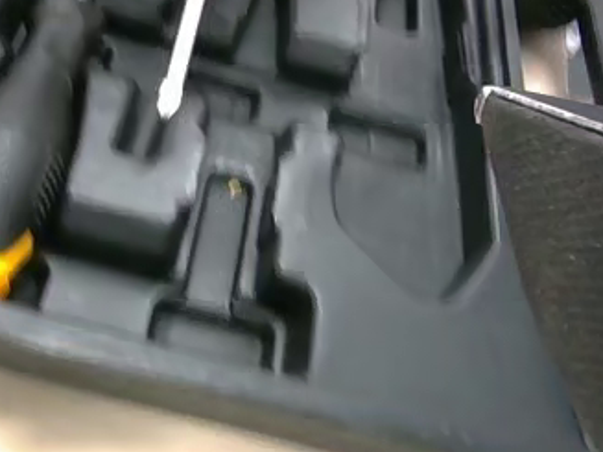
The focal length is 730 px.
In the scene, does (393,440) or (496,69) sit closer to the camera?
(393,440)

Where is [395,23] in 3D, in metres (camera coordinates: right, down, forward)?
(0.030, -0.067, 0.240)

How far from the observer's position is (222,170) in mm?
182

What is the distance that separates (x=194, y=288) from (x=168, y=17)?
0.256 feet

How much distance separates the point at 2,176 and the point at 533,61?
0.178m

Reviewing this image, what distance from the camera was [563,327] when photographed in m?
0.090

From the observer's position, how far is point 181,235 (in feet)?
0.541

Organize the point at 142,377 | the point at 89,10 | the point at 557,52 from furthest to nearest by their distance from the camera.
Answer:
the point at 557,52 → the point at 89,10 → the point at 142,377

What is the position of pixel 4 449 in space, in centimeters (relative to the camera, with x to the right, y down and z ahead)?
(-6.2, 4.7, 14.8)

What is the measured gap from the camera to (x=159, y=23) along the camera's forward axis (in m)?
0.193

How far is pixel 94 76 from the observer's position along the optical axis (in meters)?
0.173

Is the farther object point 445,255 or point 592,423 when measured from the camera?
point 445,255

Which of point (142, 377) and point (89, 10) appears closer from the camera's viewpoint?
point (142, 377)

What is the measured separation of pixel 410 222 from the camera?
0.192 m

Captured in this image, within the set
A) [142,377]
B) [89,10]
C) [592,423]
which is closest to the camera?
[592,423]

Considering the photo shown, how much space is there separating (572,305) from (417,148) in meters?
0.127

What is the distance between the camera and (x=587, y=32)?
226mm

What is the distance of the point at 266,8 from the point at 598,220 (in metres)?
0.150

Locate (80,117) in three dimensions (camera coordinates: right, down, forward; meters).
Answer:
(-0.053, -0.026, 0.167)

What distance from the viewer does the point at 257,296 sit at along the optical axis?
17.0cm

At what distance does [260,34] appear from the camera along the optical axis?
207 millimetres

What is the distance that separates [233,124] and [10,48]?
0.061m

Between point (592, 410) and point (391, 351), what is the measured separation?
7.7cm
